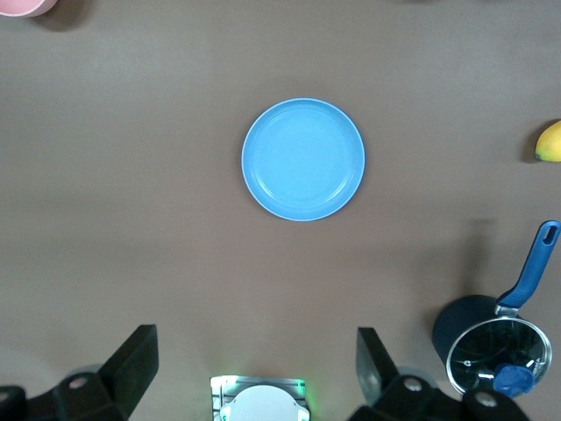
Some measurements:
3D distance between the flat round blue plate at (x=304, y=159) and the table at (x=131, y=246) (cm) = 35.1
the table at (x=131, y=246)/the point at (x=362, y=46) farther from lens = table at (x=131, y=246)
camera-to-point at (x=70, y=128) distance (cm) = 56.4
